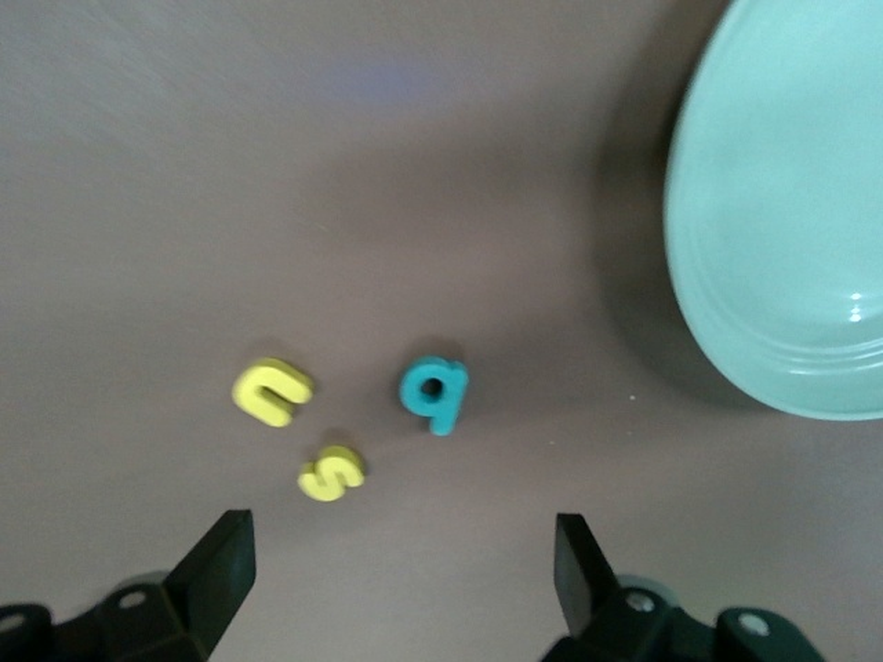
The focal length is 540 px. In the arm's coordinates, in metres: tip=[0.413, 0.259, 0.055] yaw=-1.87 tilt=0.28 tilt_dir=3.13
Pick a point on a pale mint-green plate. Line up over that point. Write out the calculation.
Pale mint-green plate: at (774, 186)
Spot straight below the gripper: (404, 416)
Error right in the picture ≈ 0.139 m
Error up in the picture ≈ 0.093 m
Picture right, in the arm's axes = (cos(yaw), sin(yaw)) = (cos(-1.87), sin(-1.87)) = (-0.295, -0.956)
Picture up, in the arm's axes = (-sin(yaw), cos(yaw)) = (0.956, -0.295)
Move = error right * picture right + error up * picture up = 0.139 * (-0.295, -0.956) + 0.093 * (0.956, -0.295) = (0.048, -0.160) m
New position = tip + move = (0.413, 0.259) + (0.048, -0.160) = (0.461, 0.099) m
Distance to move = sqrt(0.048^2 + (-0.160)^2) = 0.167 m
Lined up before the move (within 0.02 m)? 0.167 >= 0.02, so no
